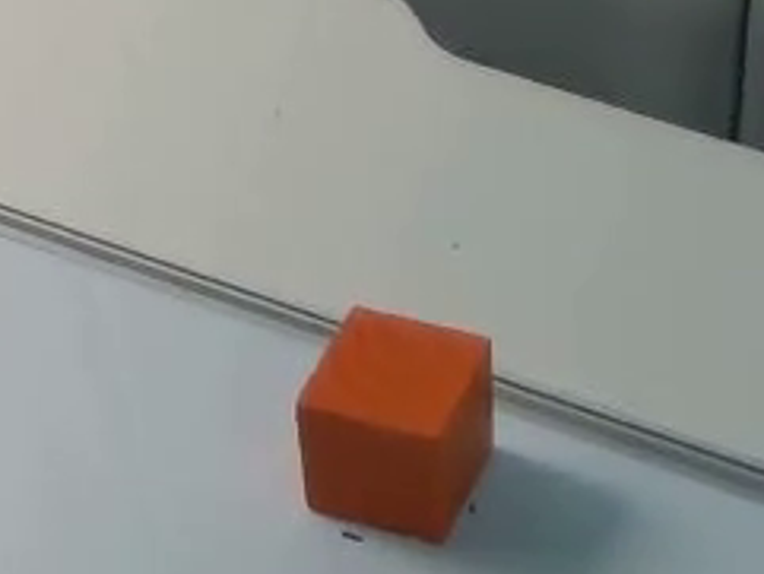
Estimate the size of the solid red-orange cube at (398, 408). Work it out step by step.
Real span ≈ 6.8 cm
Opposite edges: (370, 526), (419, 322)
Apparent span = √((419 − 370)² + (526 − 322)²) = 210 px
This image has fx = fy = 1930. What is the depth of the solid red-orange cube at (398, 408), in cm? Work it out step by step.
Depth = focal length × real span / apparent span = 1930 × 6.8 / 210 = 62.5 cm
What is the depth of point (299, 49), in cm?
80.6
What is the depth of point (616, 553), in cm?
62.5
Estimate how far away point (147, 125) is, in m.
0.778
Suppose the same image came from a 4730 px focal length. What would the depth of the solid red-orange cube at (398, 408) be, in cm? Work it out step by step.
Depth = focal length × real span / apparent span = 4730 × 6.8 / 210 = 153.2 cm
